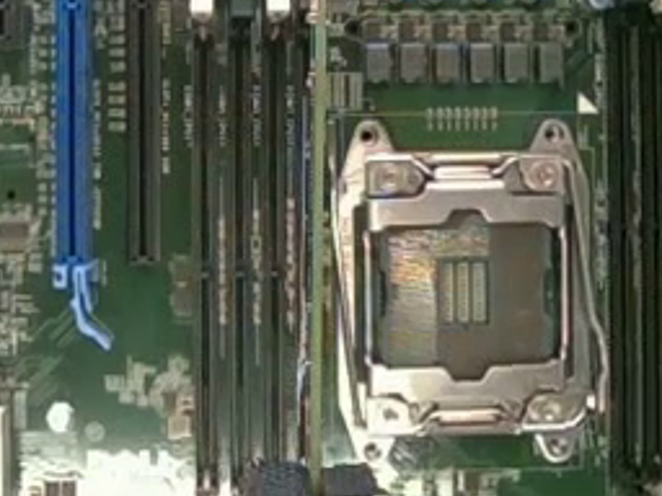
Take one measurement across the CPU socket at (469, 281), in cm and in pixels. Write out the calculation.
Real span ≈ 8.3 cm
Edges: (469, 153), (469, 432)
Apparent span = 432 - 153 = 279 px
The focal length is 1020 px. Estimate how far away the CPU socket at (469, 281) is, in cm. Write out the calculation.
Distance = focal length * real span / apparent span = 1020 * 8.3 / 279 = 30.3 cm
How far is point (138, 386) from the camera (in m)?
0.305
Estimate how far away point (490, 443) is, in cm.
30.7
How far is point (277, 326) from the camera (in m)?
0.305
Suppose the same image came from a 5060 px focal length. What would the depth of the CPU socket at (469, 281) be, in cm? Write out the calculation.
Distance = focal length * real span / apparent span = 5060 * 8.3 / 279 = 150.5 cm
